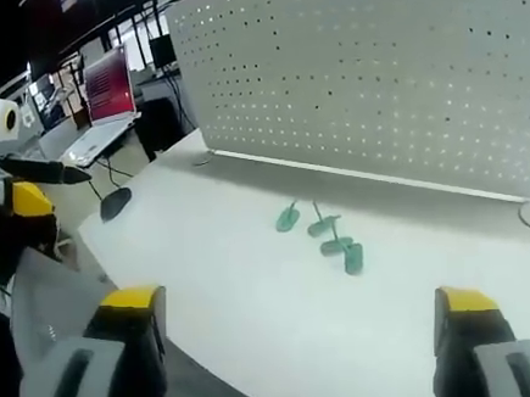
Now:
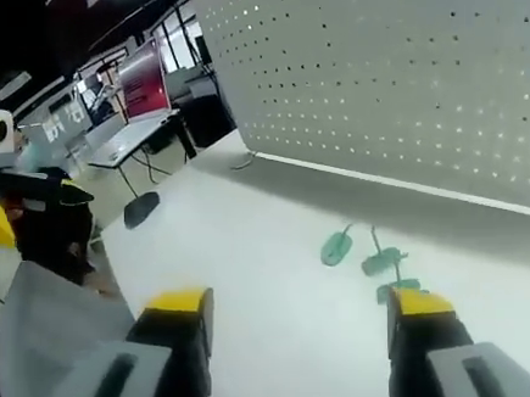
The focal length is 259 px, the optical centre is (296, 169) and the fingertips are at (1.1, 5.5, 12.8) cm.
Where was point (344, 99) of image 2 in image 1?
[291, 105]
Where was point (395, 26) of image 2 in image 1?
[335, 46]
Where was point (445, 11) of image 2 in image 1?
[375, 37]
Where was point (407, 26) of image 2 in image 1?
[345, 47]
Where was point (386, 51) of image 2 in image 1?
[326, 68]
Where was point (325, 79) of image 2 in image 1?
[276, 89]
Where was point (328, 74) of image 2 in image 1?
[278, 85]
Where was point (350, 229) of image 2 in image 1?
[298, 208]
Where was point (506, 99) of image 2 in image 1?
[426, 104]
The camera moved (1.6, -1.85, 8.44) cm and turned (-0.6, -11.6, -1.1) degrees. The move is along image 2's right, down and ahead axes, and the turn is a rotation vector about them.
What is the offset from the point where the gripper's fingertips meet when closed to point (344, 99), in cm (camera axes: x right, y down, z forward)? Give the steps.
Same point in image 1: (291, 105)
Lens distortion: small
Without the rotation = (291, 105) rotated by (0.6, 11.6, 1.1) degrees = (345, 101)
Parallax in y = 101 - 99 = 2 px, too small to triangulate
Estimated depth ≈ 33.0 cm
Right of the camera ≈ 6.4 cm
Down from the camera ≈ -9.4 cm
Offset = (right, down, depth) - fingertips = (6.4, -9.4, 33.0) - (1.1, 5.5, 12.8) = (5.3, -14.9, 20.2) cm
Would the fingertips close on that exact spot? no
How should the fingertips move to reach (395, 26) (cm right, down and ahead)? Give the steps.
Same point in image 1: (335, 46)
Lens distortion: too large to triangulate
Estimated depth ≈ 22.8 cm
Right of the camera ≈ 10.5 cm
Down from the camera ≈ -15.2 cm
Offset = (right, down, depth) - fingertips = (10.5, -15.2, 22.8) - (1.1, 5.5, 12.8) = (9.4, -20.7, 10.0) cm
Would the fingertips close on that exact spot? no
